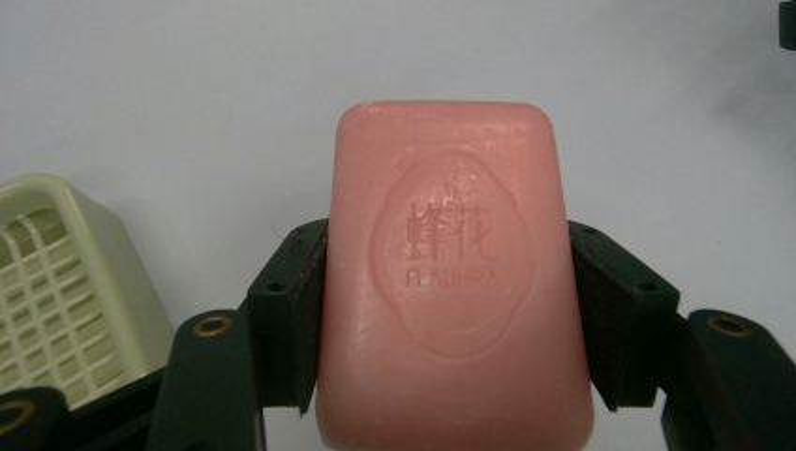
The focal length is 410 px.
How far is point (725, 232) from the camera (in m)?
0.19
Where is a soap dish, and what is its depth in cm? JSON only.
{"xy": [87, 331], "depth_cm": 15.1}
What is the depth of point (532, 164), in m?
0.08
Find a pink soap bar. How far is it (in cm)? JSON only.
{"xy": [455, 373], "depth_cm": 6.7}
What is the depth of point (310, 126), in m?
0.22
